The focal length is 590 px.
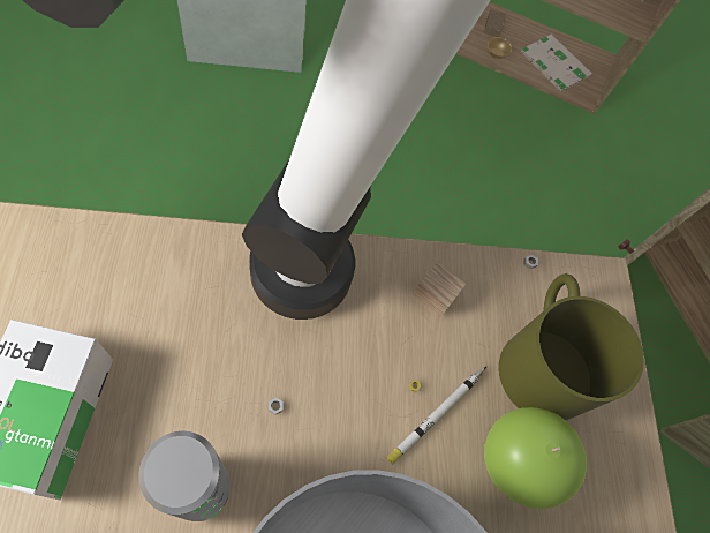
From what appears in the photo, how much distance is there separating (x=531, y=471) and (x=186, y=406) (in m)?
0.300

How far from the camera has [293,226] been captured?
1.476 ft

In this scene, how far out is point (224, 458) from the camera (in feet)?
1.705

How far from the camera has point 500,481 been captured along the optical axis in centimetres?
50.1

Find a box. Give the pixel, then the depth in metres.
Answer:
(31, 411), 0.454 metres

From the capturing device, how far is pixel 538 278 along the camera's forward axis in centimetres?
63.9

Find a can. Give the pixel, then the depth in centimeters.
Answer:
[184,477], 38.6 centimeters

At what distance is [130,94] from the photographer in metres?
1.782

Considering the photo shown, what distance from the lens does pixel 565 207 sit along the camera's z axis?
180.7cm

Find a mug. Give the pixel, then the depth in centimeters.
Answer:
[573,353], 60.3 centimeters

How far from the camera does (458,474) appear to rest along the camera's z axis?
542 millimetres

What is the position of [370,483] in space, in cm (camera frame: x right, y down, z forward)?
(1.2, 17.0, 46.7)

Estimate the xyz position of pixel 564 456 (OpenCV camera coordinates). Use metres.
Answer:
(0.166, 0.151, 0.486)

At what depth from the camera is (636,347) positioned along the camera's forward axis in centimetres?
52.2

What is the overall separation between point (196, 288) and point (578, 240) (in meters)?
1.429

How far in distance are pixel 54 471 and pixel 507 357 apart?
40.6 cm

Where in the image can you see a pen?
[435, 417]

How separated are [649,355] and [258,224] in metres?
1.482
